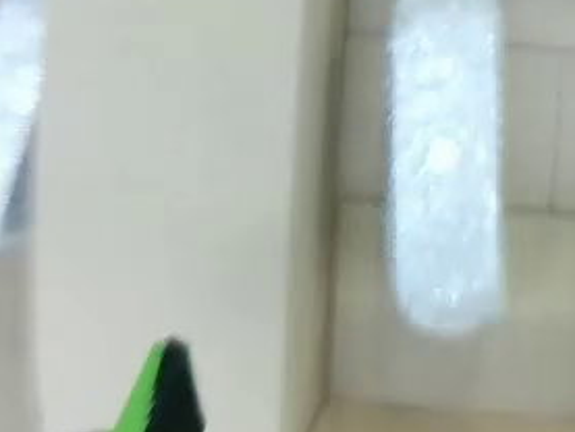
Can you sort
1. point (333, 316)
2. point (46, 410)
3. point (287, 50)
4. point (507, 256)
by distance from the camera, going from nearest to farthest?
point (287, 50), point (46, 410), point (507, 256), point (333, 316)

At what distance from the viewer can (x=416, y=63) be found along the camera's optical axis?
0.33 meters

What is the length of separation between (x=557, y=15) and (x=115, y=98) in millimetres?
236

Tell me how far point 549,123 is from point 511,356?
0.440ft

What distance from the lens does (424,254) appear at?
33.9 centimetres

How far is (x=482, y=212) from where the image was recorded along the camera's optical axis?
1.091 ft

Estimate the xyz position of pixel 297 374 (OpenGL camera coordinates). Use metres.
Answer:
(0.004, -0.077, -0.362)

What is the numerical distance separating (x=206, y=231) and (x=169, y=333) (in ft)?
0.17

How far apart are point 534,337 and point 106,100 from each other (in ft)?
0.87

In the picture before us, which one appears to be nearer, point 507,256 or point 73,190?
point 73,190

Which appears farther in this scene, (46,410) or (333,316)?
(333,316)

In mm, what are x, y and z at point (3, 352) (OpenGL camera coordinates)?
(-200, -98, -502)

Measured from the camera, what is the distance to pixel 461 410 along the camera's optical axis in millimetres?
427

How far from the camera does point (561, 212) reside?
39.6 centimetres

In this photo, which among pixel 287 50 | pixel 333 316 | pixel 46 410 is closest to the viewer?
pixel 287 50

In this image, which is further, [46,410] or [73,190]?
[46,410]

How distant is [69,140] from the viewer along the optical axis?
1.079 ft

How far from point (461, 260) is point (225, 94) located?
129 millimetres

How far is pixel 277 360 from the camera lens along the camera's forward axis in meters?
0.34

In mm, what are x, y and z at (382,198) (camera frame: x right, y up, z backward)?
(53, 10, -422)

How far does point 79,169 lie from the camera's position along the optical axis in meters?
0.33

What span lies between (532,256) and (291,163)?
165 millimetres

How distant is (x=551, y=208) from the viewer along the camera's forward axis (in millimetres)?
397
